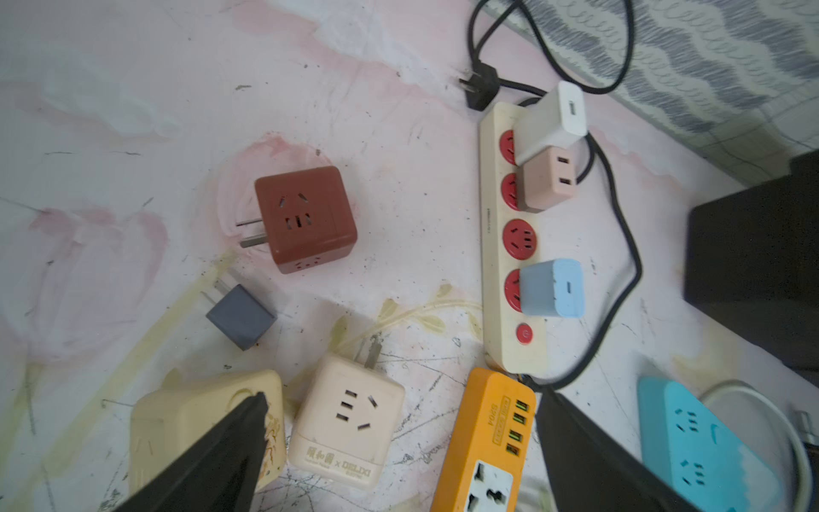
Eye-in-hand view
By how much, and which way, is the white adapter at pixel (345, 425) off to the side of the gripper?
1. 1.4 inches to the right
2. 1.4 inches to the left
2.
Before approaching the plug at pixel (482, 88), how far must I move horizontally and vertically to be lined up?
1. 3.3 inches to the right / 3.7 inches up
2. 3.3 inches to the left / 3.7 inches down
3. 3.3 inches to the left / 3.7 inches up
4. 3.3 inches to the right / 3.7 inches down
1.
Could you tell me how far to the left or right the orange power strip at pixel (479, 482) is from the fingers?
1. 2.2 inches to the right
2. 2.2 inches to the left
1.
